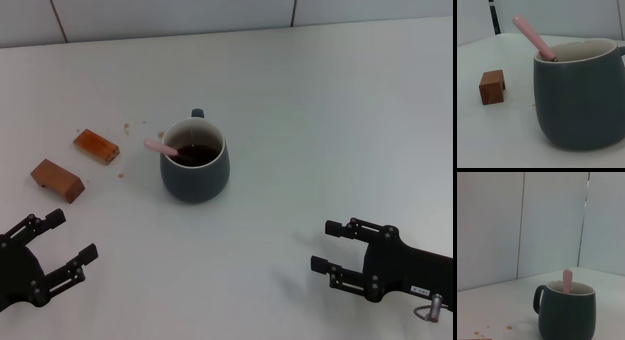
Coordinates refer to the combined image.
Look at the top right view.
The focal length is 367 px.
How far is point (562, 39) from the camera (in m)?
0.82
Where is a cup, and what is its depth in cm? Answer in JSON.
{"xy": [585, 94], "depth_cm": 32.2}
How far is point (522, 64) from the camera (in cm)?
68.9
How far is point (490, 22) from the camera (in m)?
1.01
